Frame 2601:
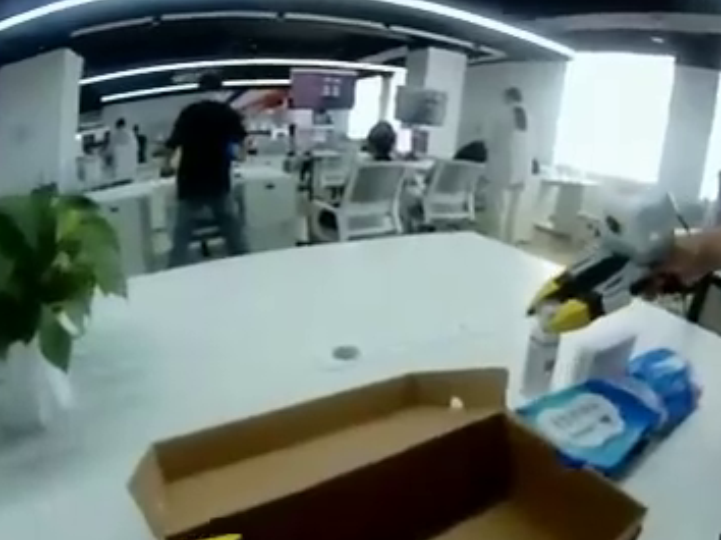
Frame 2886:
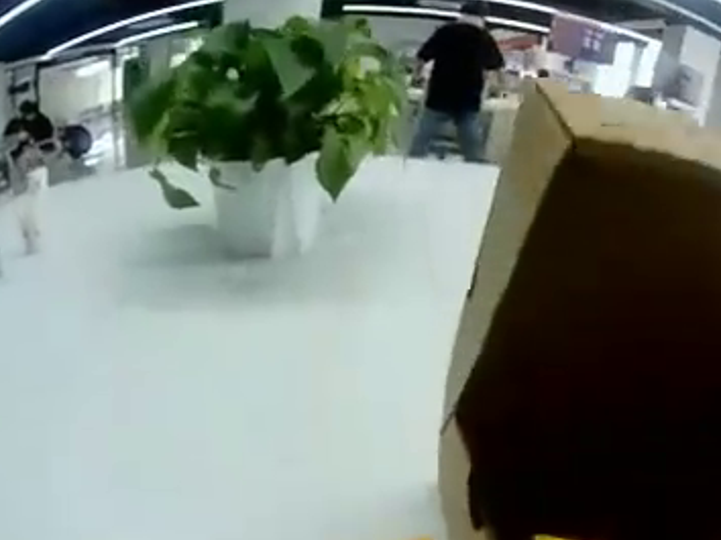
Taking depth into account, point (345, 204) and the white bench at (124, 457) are 21.2 inches apart.
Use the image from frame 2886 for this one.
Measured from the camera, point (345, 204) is 28.7 inches away.
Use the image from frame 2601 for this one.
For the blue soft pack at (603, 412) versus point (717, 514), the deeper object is the blue soft pack at (603, 412).
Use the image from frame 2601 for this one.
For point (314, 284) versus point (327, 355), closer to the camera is point (327, 355).
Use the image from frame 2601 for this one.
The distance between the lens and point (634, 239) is 14.7 inches.
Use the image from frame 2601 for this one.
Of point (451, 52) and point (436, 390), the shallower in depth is point (436, 390).
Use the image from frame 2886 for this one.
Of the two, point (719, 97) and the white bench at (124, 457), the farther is point (719, 97).
